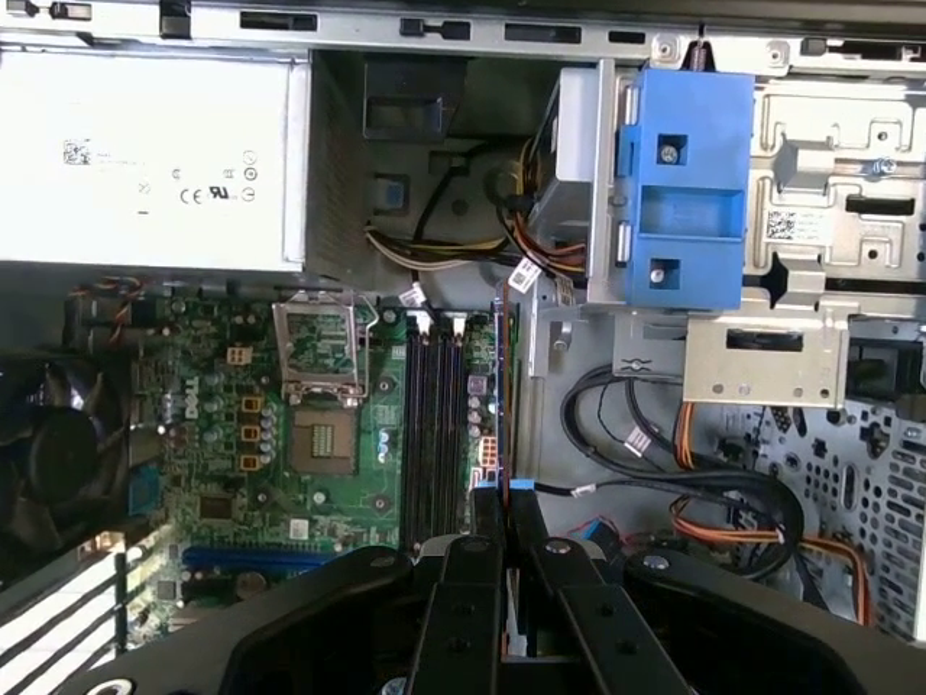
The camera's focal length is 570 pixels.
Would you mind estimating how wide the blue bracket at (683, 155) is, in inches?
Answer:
1.6 in
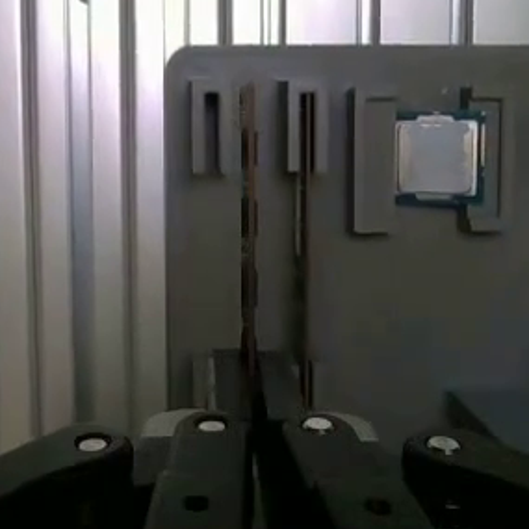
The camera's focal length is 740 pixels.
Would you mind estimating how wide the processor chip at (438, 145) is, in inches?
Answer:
1.3 in
